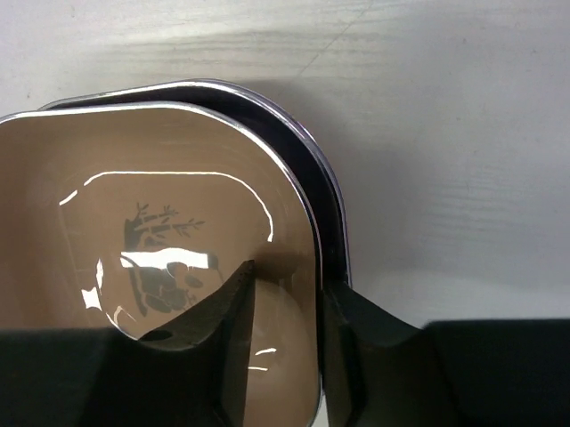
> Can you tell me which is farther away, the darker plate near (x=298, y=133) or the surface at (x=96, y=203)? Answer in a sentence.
Of the darker plate near (x=298, y=133) and the surface at (x=96, y=203), the one sitting further away is the surface at (x=96, y=203).
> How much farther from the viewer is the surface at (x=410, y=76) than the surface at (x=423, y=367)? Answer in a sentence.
The depth gap between the surface at (x=423, y=367) and the farther surface at (x=410, y=76) is 90 millimeters.
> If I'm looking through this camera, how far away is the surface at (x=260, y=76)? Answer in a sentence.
In this image, the depth of the surface at (x=260, y=76) is roughly 144 millimeters.
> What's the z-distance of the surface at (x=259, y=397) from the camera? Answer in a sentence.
The estimated depth of the surface at (x=259, y=397) from the camera is 161 millimeters.
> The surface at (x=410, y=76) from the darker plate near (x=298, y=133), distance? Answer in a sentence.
The direct distance between the surface at (x=410, y=76) and the darker plate near (x=298, y=133) works out to 47 millimeters.
